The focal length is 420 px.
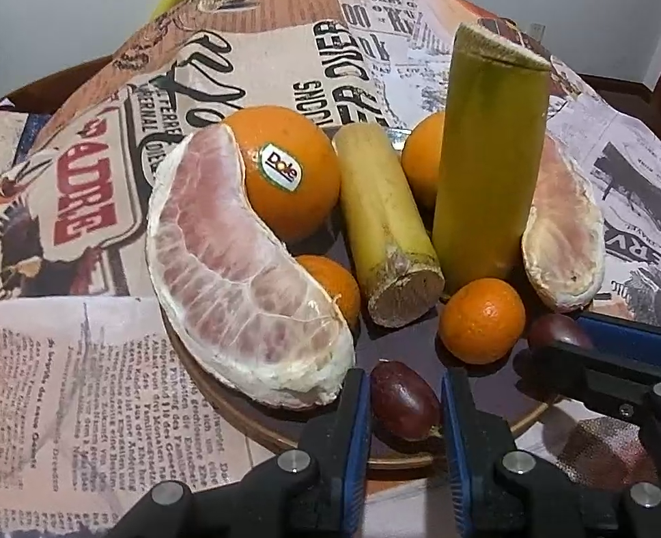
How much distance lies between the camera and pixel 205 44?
1.170 ft

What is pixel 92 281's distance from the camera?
177 millimetres

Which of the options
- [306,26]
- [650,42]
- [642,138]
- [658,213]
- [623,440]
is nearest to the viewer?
[623,440]

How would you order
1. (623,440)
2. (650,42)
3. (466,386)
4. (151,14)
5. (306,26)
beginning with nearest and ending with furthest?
(466,386), (623,440), (306,26), (151,14), (650,42)

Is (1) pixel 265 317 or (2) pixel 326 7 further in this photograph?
(2) pixel 326 7

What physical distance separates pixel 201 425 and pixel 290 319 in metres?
0.06

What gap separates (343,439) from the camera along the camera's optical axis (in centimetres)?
9.0

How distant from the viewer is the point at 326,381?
11.9 centimetres

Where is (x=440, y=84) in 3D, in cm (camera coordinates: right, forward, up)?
(9.4, 34.7, 16.9)

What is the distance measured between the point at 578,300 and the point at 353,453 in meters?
0.11

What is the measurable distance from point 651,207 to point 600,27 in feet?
6.14

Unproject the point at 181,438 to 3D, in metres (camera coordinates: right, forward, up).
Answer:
(-0.056, 0.137, -0.060)

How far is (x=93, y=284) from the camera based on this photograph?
0.18 m

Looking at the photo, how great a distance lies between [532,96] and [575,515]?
119mm

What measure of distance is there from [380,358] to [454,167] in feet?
0.26

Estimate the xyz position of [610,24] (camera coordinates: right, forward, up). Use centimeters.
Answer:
(123.7, 139.3, 117.4)

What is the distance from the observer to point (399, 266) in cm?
14.7

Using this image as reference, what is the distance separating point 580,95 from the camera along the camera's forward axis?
0.37m

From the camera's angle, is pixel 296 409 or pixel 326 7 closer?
pixel 296 409

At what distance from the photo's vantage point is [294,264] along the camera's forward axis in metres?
0.14

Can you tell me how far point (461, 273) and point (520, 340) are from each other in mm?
38

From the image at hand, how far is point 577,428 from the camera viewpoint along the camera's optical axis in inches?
5.29

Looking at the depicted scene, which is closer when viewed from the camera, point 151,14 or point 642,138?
point 642,138
